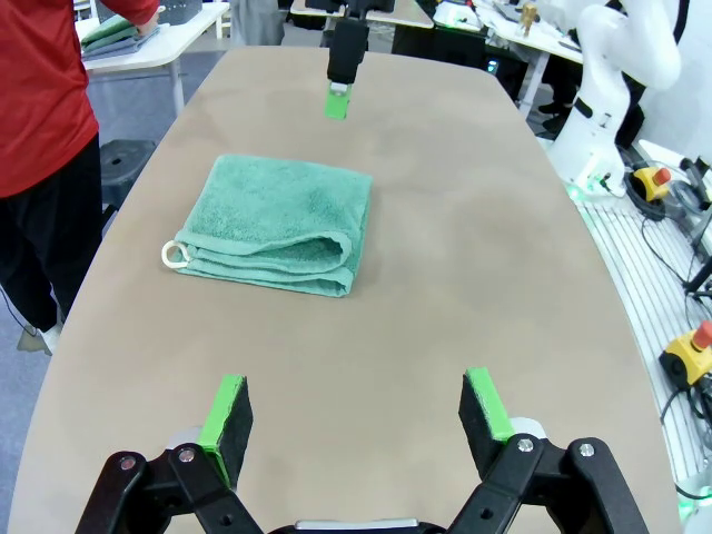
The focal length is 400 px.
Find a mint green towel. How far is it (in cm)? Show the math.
Pixel: (275, 223)
Edge pixels: (193, 209), (363, 236)
Size in the image = sqrt((363 - 193)^2 + (236 - 209)^2) = 172 px
Actual size ≈ 18.1 cm
Distance from the camera = focal length * actual size / size in the image = 400 * 18.1 / 172 = 42.1 cm
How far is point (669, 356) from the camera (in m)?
0.508
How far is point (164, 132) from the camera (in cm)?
207.9
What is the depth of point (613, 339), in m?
0.374
